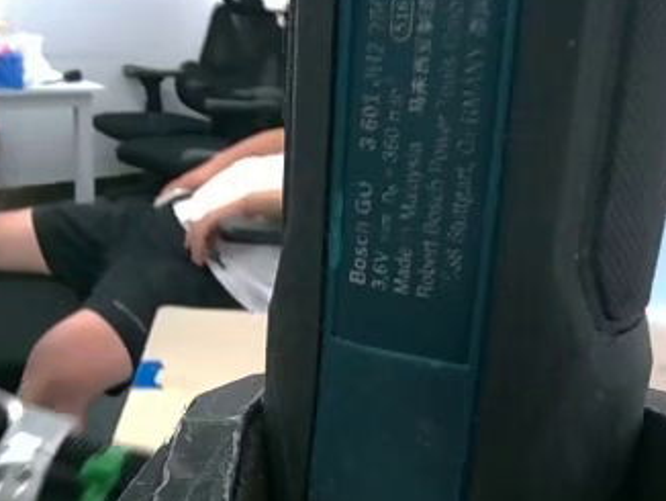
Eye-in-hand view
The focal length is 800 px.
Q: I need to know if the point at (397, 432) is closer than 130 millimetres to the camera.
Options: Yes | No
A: Yes
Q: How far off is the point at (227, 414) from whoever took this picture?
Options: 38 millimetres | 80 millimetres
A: 80 millimetres
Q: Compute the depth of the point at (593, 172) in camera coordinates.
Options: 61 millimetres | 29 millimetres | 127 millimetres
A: 61 millimetres
